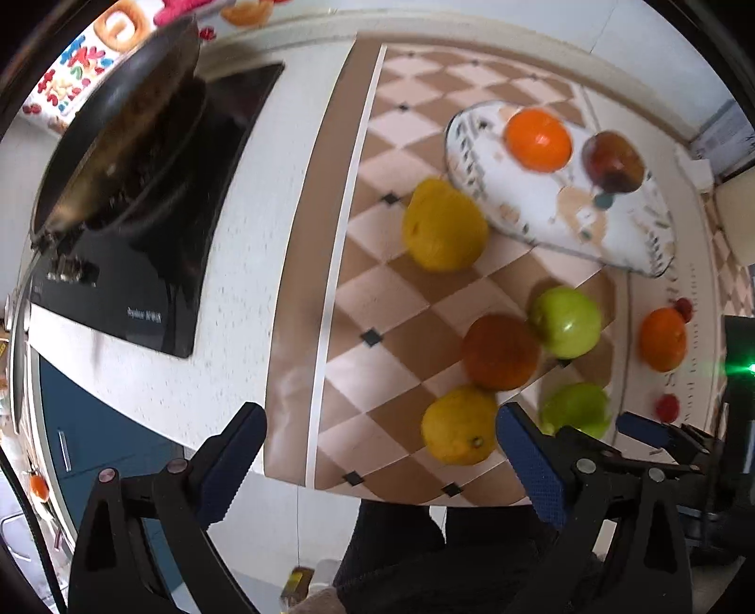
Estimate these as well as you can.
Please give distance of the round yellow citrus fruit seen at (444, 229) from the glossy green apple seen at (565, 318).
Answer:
That's roughly 0.103 meters.
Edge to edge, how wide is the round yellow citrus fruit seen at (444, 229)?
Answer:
0.058 meters
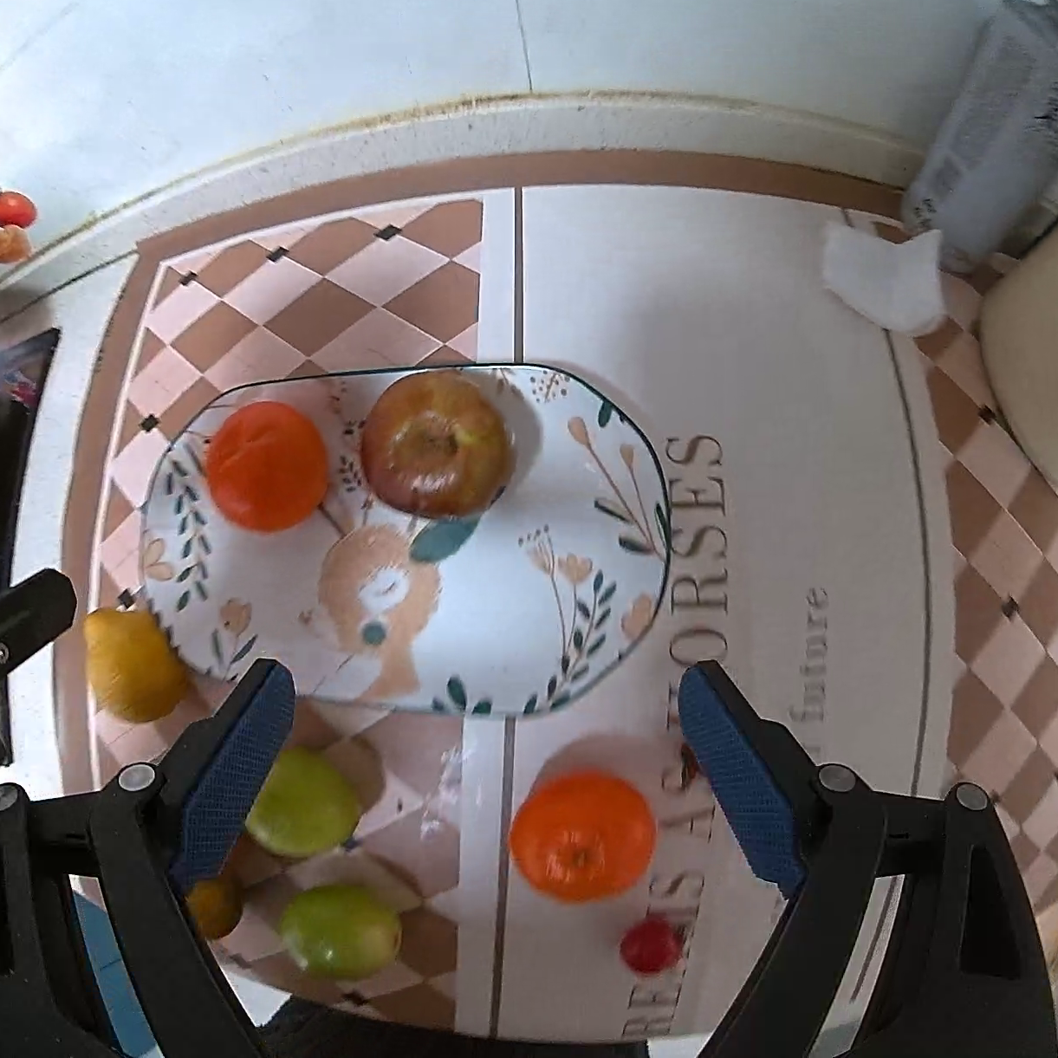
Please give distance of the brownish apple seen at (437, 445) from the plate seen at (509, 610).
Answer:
That's roughly 0.085 meters.
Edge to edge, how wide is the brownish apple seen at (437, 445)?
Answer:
0.060 meters
